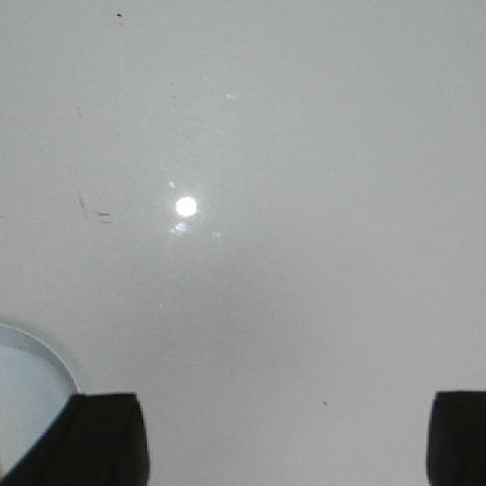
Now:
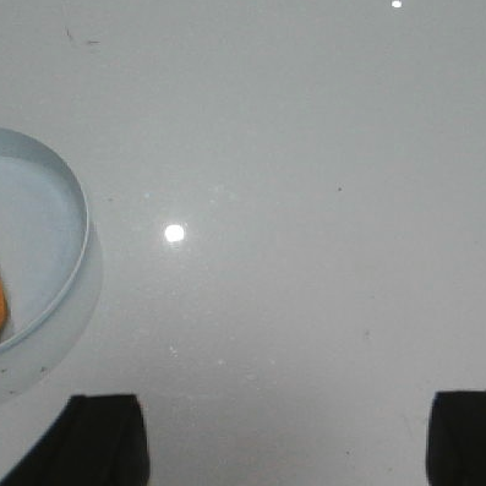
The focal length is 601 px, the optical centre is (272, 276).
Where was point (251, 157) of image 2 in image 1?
[247, 363]
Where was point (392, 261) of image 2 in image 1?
out of view
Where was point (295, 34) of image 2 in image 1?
[302, 219]
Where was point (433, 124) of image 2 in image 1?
[426, 337]
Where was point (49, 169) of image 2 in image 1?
[54, 367]
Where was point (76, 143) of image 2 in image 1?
[82, 336]
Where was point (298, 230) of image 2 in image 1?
[284, 452]
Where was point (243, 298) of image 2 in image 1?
out of view
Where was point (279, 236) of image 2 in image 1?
[266, 458]
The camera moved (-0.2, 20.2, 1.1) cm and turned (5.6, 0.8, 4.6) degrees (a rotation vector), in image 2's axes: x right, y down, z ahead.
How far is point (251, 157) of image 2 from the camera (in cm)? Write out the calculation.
In image 1: (247, 363)
Lens distortion: small
Without the rotation = (247, 363) rotated by (-5.6, -0.8, -4.6) degrees = (248, 426)
Shift in y = 426 - 157 = 269 px
Pixels from centre = 426 - 276 = 150 px
Depth = (focal length * move down - pixels from centre * move ahead) / shift = (601 * 20.2 - 150 * 1.1) / 269 = (12140.2 - 165) / 269 = 11975.2 / 269 = 44.5 cm
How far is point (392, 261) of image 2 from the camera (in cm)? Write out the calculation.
In image 1: out of view, so can't triangulate
Depth by eye ~ 40.6 cm
